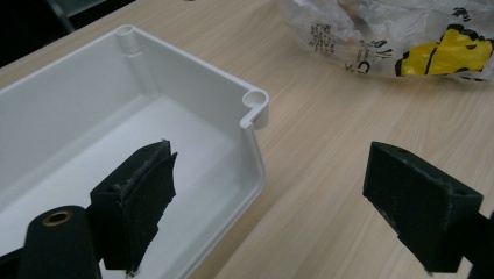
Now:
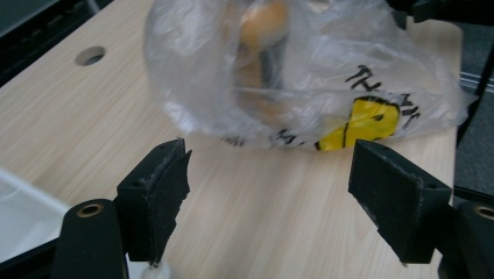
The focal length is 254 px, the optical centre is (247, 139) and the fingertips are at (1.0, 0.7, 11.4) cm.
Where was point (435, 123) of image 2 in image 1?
out of view
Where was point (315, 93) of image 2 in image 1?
[412, 8]
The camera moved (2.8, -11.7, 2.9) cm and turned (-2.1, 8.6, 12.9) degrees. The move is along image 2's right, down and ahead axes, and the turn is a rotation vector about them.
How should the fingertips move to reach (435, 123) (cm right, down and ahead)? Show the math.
Match in image 1: out of view, so can't triangulate
Depth by eye ≈ 26.1 cm
Right of the camera ≈ 19.6 cm
Down from the camera ≈ -1.7 cm
From the fingertips = (right, down, depth) - fingertips = (19.6, -1.7, 26.1) - (1.0, 0.7, 11.4) = (18.6, -2.4, 14.7) cm
Is that point where the fingertips would close? no
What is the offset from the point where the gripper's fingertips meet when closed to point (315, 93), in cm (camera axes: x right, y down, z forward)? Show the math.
Match in image 1: (412, 8)
Lens distortion: small
Corrected for the turn = (412, 8) rotated by (2.1, -8.6, -12.9) degrees = (334, -22)
Parallax in y = -22 - 93 = -115 px
Pixels from centre = -22 - 139 = -161 px
Depth = (focal length · move down - pixels from centre · move ahead) / parallax = (254 · (-11.7) - (-161) · 2.9) / (-115) = (-2971.8 - (-466.9)) / (-115) = -2504.9 / (-115) = 21.8 cm
Right of the camera = (x - centre x) · depth / focal length = (315 - 247) · 21.8 / 254 = 5.8 cm
Down from the camera = (y - centre y) · depth / focal length = (93 - 139) · 21.8 / 254 = -3.9 cm
From the fingertips = (right, down, depth) - fingertips = (5.8, -3.9, 21.8) - (1.0, 0.7, 11.4) = (4.8, -4.6, 10.4) cm
Is that point where the fingertips would close? no
